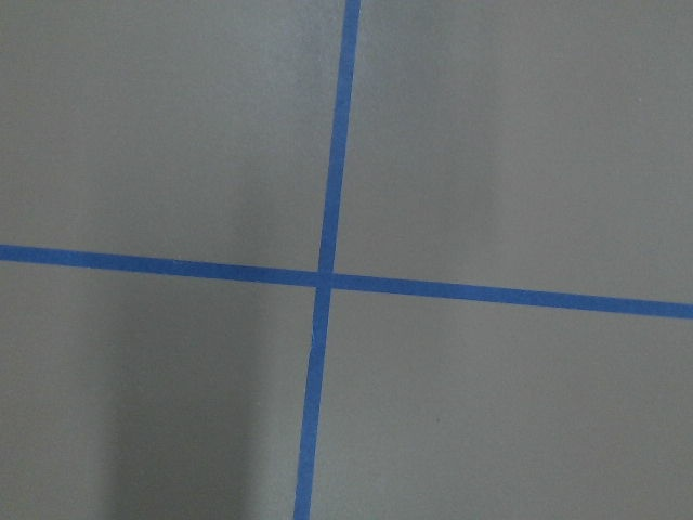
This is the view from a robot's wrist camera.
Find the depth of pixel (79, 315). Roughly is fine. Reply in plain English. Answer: From the lens, pixel (79, 315) is about 12 inches away.
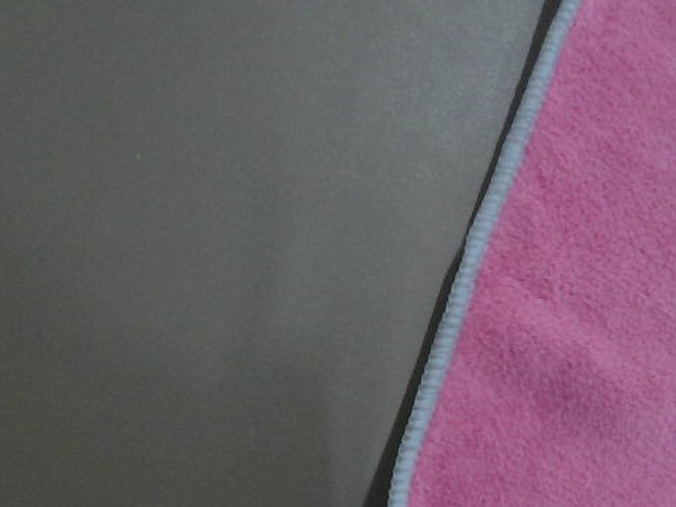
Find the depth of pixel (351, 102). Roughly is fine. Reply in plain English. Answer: From the lens, pixel (351, 102) is about 7 inches away.
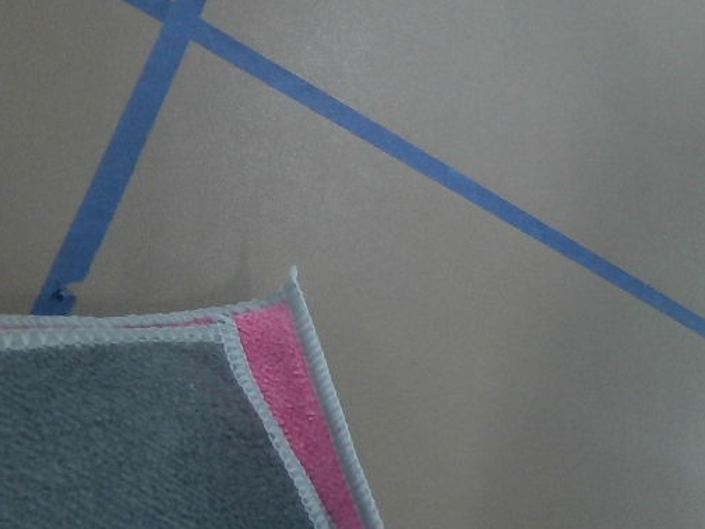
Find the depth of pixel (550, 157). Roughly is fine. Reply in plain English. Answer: From the lens, pixel (550, 157) is about 13 inches away.
